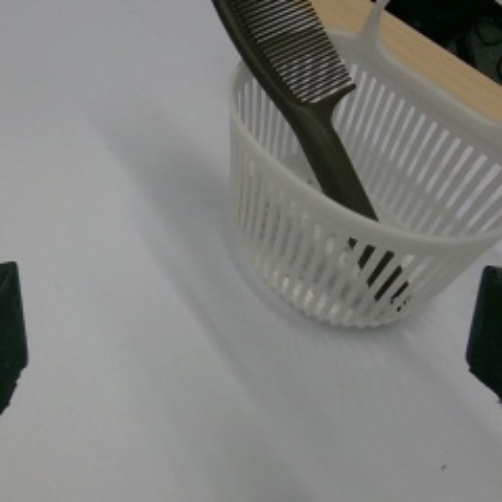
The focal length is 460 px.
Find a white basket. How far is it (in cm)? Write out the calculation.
Location: (452, 172)
Edges: (394, 59), (394, 318)
Size in the image = 318 − 59 = 259 px
Real size ≈ 12.6 cm
Distance = focal length × real size ÷ size in the image = 460 × 12.6 ÷ 259 = 22.4 cm
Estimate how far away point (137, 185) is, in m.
0.297
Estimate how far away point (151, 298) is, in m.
0.252
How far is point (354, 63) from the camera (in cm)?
23.9
